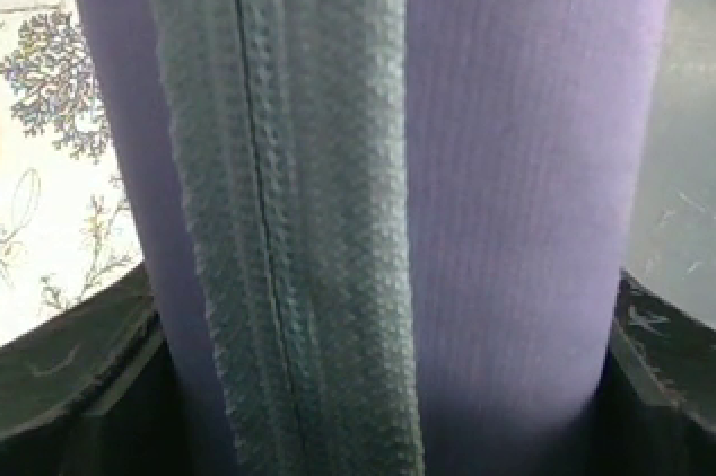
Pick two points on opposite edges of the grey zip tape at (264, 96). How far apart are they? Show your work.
True span ≈ 1.5 cm
Endpoints: (170, 99), (402, 92)
Apparent span = √((402 - 170)² + (99 - 92)²) = 232 px
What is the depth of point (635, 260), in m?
0.521
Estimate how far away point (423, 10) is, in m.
0.058
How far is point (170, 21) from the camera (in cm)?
6.1
